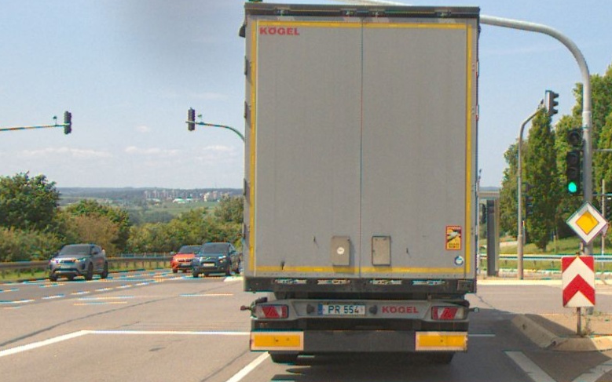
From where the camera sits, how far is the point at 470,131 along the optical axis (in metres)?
13.1

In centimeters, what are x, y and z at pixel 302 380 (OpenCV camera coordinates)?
(-4, 200, 1403)

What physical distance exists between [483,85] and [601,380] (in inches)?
142

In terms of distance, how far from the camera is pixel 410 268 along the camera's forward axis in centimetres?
1333

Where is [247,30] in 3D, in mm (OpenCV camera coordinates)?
(-592, -1555, 13100)

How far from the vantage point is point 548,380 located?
47.2 feet

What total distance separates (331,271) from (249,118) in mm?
1762

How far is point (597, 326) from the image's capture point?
20.9 m

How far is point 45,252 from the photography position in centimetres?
7242

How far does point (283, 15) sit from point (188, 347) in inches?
266

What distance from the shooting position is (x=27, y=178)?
75434 mm

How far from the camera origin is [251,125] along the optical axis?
13.4 meters

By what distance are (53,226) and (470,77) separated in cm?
6374

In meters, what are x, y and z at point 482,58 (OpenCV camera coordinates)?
(1.87, -1.33, 13.36)

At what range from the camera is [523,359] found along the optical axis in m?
17.0

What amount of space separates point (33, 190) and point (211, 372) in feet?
207

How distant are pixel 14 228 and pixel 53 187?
11.1 ft

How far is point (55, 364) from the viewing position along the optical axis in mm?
16000
